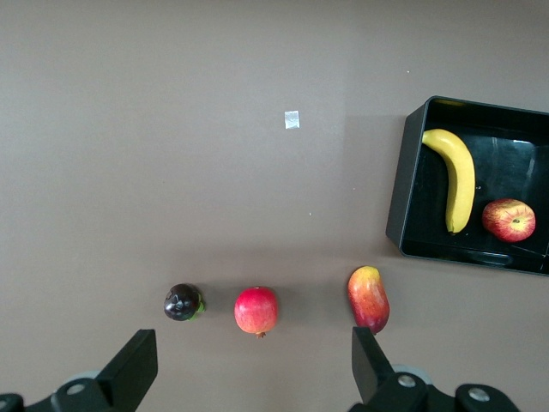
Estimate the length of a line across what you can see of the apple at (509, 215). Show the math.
True size ≈ 7.2 cm
Edges: (509, 198), (509, 242)
Size in pixels = 242 − 198 = 44 px
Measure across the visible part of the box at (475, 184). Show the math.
True size ≈ 26.6 cm
Edges: (465, 262), (487, 104)
Size in pixels = √((487 − 465)² + (262 − 104)²) = 160 px
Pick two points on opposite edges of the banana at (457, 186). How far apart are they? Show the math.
True size ≈ 16.2 cm
Edges: (441, 129), (467, 220)
Size in pixels = √((467 − 441)² + (220 − 129)²) = 95 px
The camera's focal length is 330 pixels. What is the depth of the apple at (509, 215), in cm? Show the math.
Distance from the camera = focal length × true size ÷ size in pixels = 330 × 7.2 ÷ 44 = 54.0 cm
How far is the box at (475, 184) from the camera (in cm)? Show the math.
Distance from the camera = focal length × true size ÷ size in pixels = 330 × 26.6 ÷ 160 = 54.9 cm
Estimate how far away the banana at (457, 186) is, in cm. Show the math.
Distance from the camera = focal length × true size ÷ size in pixels = 330 × 16.2 ÷ 95 = 56.3 cm
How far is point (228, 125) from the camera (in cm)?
58.0
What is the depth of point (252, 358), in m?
0.630
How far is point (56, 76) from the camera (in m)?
0.572
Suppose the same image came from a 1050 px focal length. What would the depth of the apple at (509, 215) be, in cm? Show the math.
Distance from the camera = focal length × true size ÷ size in pixels = 1050 × 7.2 ÷ 44 = 171.8 cm
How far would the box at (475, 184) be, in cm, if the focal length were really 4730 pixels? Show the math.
Distance from the camera = focal length × true size ÷ size in pixels = 4730 × 26.6 ÷ 160 = 786.4 cm
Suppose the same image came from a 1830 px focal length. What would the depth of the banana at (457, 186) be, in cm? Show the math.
Distance from the camera = focal length × true size ÷ size in pixels = 1830 × 16.2 ÷ 95 = 312.1 cm
